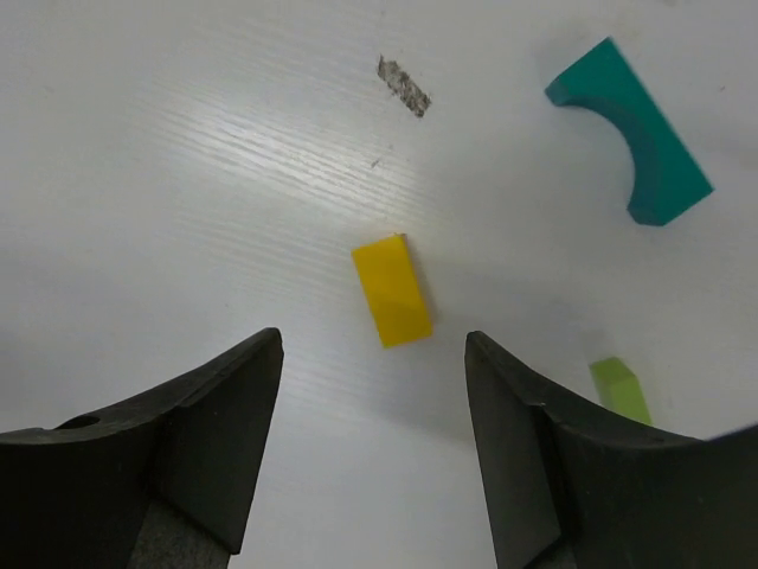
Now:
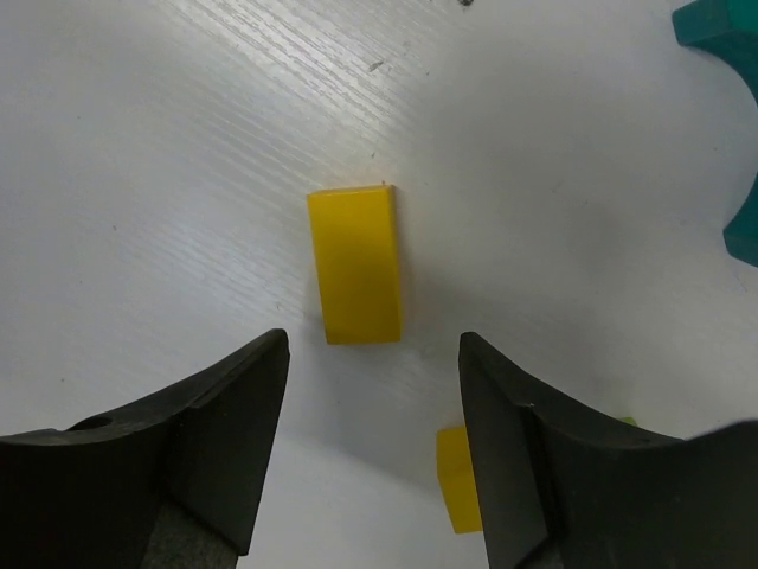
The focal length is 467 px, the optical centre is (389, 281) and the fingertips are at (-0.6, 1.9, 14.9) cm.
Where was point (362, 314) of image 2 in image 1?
[402, 321]
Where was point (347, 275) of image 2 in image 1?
[387, 297]
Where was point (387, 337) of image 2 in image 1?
[423, 334]
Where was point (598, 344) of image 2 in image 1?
[574, 308]
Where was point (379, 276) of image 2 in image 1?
[408, 293]
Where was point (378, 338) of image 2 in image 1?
[416, 336]
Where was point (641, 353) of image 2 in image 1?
[606, 308]
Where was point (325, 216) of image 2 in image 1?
[364, 262]
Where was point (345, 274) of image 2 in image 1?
[385, 296]
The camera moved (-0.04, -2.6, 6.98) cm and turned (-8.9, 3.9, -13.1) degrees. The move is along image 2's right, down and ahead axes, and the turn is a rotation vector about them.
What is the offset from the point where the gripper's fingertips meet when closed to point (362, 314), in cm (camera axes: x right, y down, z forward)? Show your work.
Same point in image 1: (402, 321)
Lens distortion: small
With the camera's turn undone = (402, 321) rotated by (8.9, -3.9, 13.1) degrees = (369, 247)
Shift in y = 247 - 314 = -67 px
Pixels from centre = 247 - 281 = -34 px
Depth = (focal length · move down - pixels from centre · move ahead) / shift = (467 · (-2.6) - (-34) · 6.98) / (-67) = (-1214.2 - (-237.32)) / (-67) = -976.88 / (-67) = 14.6 cm
Right of the camera = (x - centre x) · depth / focal length = (362 - 389) · 14.6 / 467 = -0.8 cm
Down from the camera = (y - centre y) · depth / focal length = (314 - 281) · 14.6 / 467 = 1.0 cm
Offset = (right, down, depth) - fingertips = (-0.8, 1.0, 14.6) - (-0.6, 1.9, 14.9) = (-0.2, -0.9, -0.3) cm
Between the fingers? yes
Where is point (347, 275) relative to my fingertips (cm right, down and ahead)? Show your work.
Same point in image 1: (387, 297)
Lens distortion: small
With the camera's turn undone = (387, 297) rotated by (8.9, -3.9, 13.1) degrees = (360, 220)
Shift in y = 220 - 275 = -55 px
Pixels from centre = 220 - 281 = -61 px
Depth = (focal length · move down - pixels from centre · move ahead) / shift = (467 · (-2.6) - (-61) · 6.98) / (-55) = (-1214.2 - (-425.78)) / (-55) = -788.42 / (-55) = 14.3 cm
Right of the camera = (x - centre x) · depth / focal length = (347 - 389) · 14.3 / 467 = -1.3 cm
Down from the camera = (y - centre y) · depth / focal length = (275 - 281) · 14.3 / 467 = -0.2 cm
Offset = (right, down, depth) - fingertips = (-1.3, -0.2, 14.3) - (-0.6, 1.9, 14.9) = (-0.7, -2.1, -0.6) cm
Between the fingers? no
